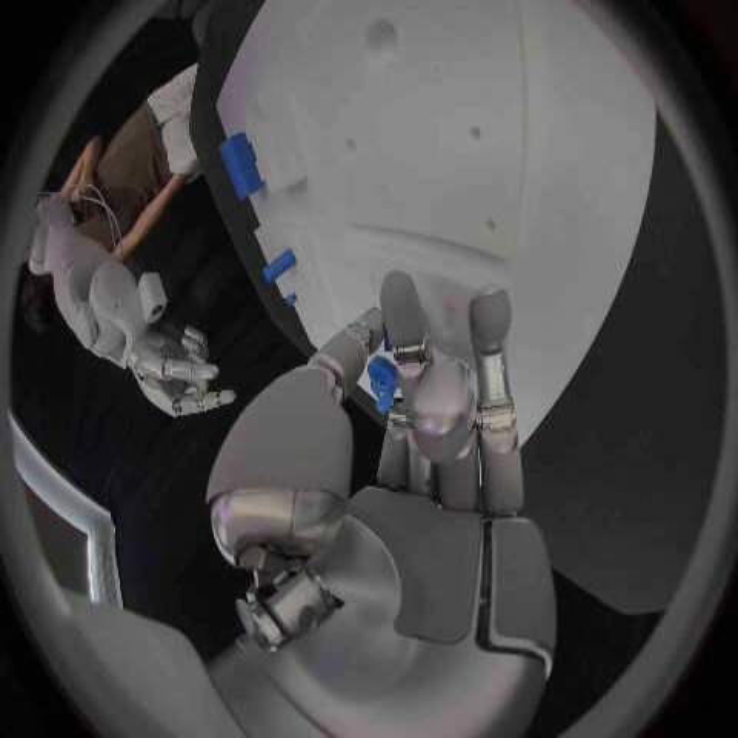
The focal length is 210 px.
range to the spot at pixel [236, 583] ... 495 mm
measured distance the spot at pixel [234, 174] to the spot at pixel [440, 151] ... 209 mm
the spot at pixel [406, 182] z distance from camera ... 88 mm
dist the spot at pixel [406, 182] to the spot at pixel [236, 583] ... 917 mm
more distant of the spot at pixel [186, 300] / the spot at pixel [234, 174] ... the spot at pixel [186, 300]
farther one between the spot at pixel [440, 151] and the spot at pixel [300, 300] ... the spot at pixel [300, 300]
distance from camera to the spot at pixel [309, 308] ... 279 mm
